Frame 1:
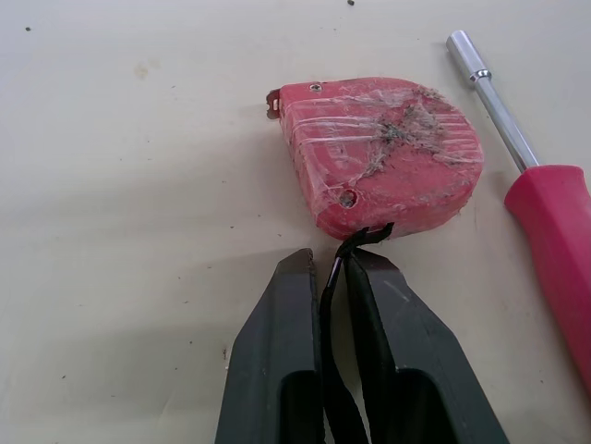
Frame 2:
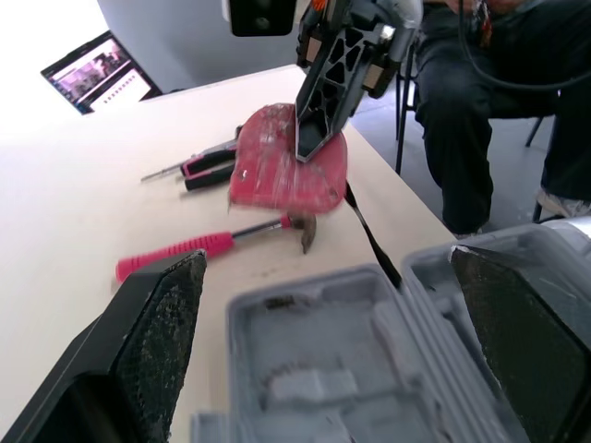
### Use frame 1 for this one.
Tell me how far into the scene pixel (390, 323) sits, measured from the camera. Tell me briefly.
Around 6.6 cm.

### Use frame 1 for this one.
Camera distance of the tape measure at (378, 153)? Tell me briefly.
About 10.0 cm from the camera.

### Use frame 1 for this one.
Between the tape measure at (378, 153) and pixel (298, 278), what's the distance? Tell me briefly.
Approximately 4.4 cm.

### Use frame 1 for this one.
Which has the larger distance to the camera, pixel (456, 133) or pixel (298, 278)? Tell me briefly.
It would be pixel (456, 133).

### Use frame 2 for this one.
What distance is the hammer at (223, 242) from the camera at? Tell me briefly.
Approximately 30.6 cm.

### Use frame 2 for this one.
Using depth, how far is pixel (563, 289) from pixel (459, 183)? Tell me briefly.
My estimate is 98.7 cm.

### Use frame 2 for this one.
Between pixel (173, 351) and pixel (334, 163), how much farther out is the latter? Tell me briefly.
Something like 11.0 cm.

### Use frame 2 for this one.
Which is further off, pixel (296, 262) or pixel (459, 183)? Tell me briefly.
The more distant is pixel (459, 183).

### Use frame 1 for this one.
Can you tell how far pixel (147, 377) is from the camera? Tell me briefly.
Depth: 8.7 cm.

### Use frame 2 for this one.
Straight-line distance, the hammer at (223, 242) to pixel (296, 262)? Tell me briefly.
Close to 6.7 cm.

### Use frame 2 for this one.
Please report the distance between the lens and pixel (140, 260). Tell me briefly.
Approximately 30.1 cm.

